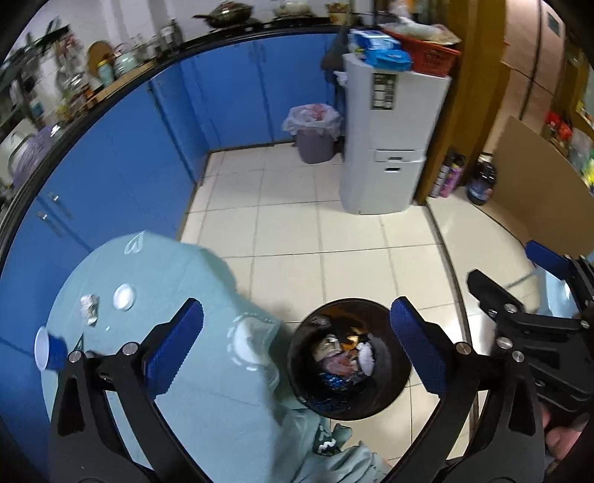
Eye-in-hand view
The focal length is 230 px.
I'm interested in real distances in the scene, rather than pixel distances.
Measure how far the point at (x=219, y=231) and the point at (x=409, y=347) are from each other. 112 cm
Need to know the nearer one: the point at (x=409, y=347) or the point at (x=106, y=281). The point at (x=409, y=347)
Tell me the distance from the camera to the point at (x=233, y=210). 117 cm
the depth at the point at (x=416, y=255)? 94 cm
